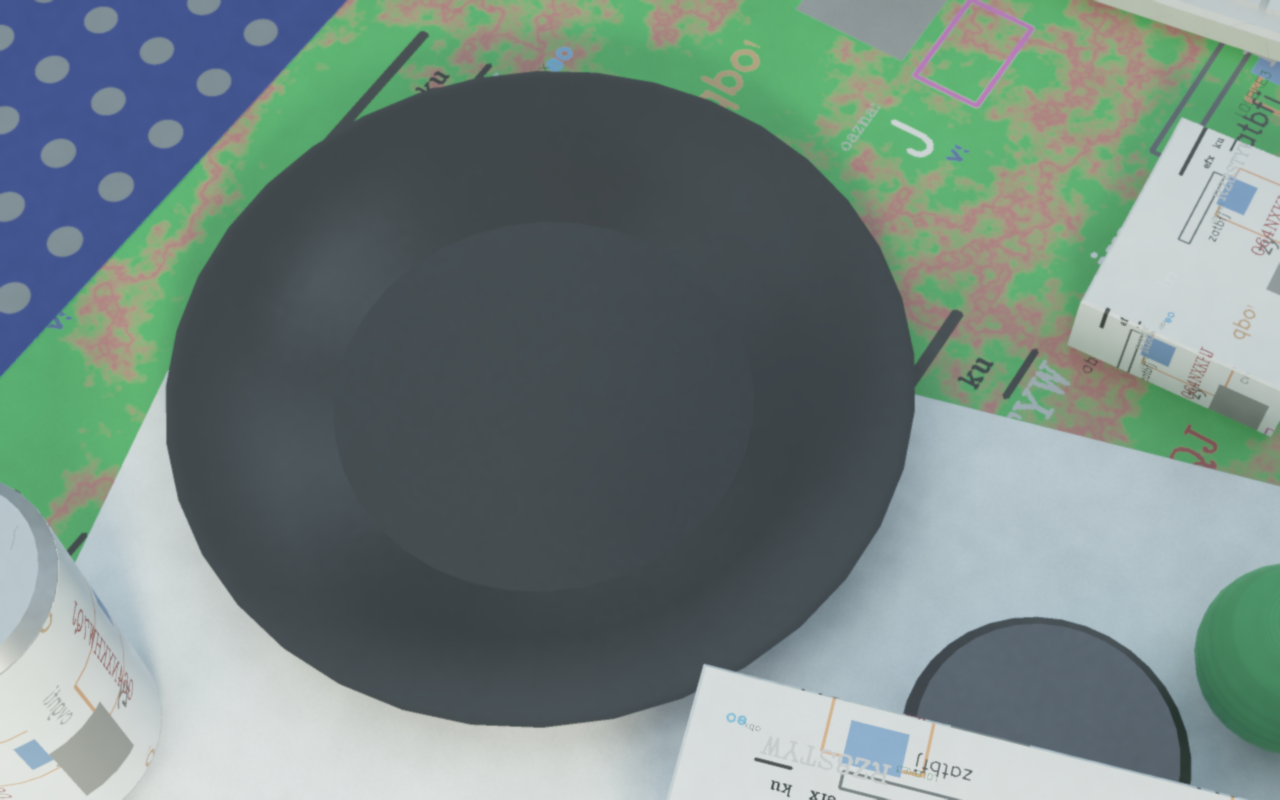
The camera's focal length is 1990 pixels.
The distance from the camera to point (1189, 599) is 63.8cm.
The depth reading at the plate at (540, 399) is 67.5cm.
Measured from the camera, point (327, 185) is 70.3cm away.
